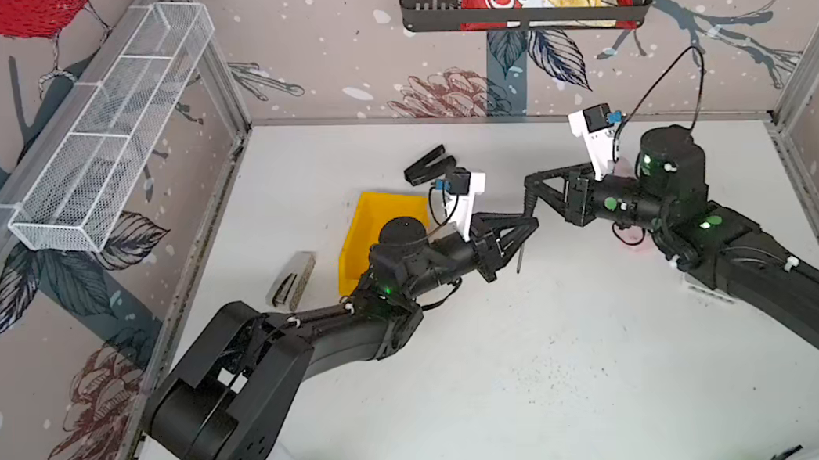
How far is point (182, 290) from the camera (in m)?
1.033
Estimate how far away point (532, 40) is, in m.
1.138
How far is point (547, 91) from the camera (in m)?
1.224
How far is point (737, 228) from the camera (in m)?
0.604
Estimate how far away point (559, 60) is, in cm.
117.9
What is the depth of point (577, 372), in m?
0.885
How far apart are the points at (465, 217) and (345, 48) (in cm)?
57.4
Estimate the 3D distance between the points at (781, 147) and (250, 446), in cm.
115.4
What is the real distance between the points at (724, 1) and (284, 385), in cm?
99.1
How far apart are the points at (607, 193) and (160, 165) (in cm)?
77.8
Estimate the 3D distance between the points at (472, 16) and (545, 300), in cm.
48.4
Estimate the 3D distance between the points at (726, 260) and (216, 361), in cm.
48.4
